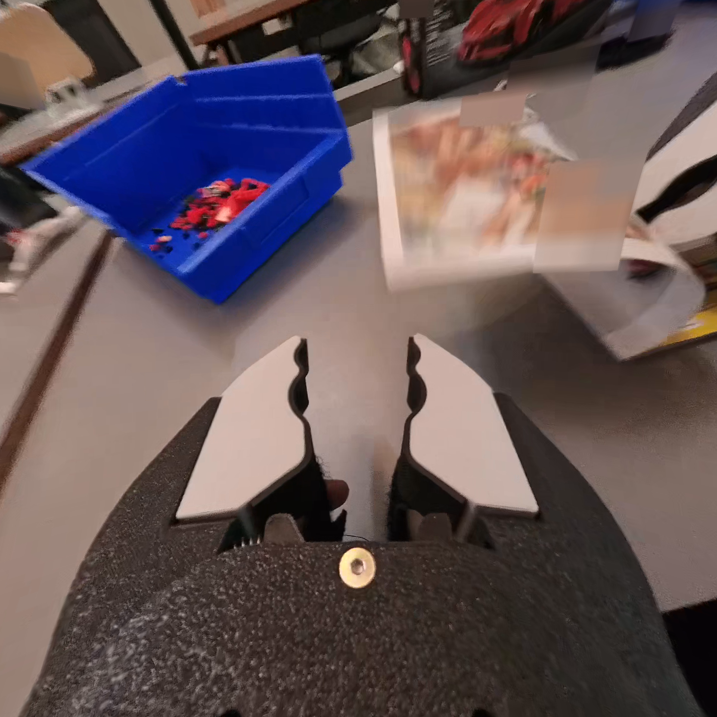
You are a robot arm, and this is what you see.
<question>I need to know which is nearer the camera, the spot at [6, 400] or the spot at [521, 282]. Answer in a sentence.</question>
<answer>The closer one is the spot at [521, 282].</answer>
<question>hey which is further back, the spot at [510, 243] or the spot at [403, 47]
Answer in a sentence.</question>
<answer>The spot at [403, 47] is deeper.</answer>
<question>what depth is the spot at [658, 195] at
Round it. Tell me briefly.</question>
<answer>Approximately 6 inches.</answer>
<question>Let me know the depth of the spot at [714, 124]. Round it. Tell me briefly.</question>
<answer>Roughly 6 inches from the viewpoint.</answer>
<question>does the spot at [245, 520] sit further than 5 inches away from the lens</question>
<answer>no</answer>
